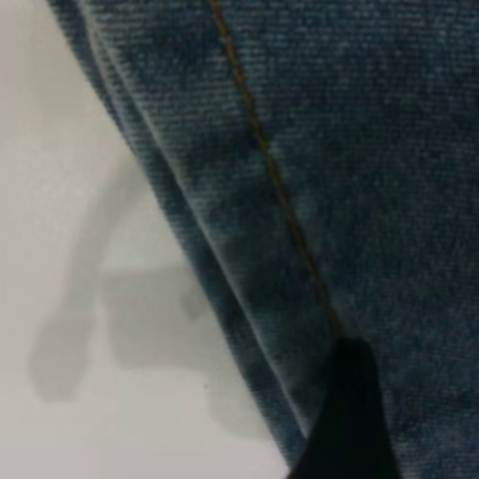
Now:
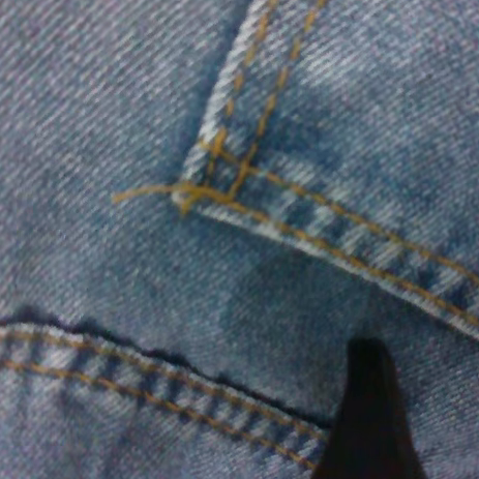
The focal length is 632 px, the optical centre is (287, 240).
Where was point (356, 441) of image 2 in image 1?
on the gripper
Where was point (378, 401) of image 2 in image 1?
on the gripper
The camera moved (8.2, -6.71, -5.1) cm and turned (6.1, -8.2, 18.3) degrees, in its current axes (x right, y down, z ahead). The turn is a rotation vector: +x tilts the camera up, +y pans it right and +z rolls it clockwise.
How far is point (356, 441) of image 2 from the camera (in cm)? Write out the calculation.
Match in image 1: it moves with the camera, so can't triangulate
Depth ≈ 9.0 cm
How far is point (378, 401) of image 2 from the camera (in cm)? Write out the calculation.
Match in image 1: it moves with the camera, so can't triangulate
Depth ≈ 10.0 cm
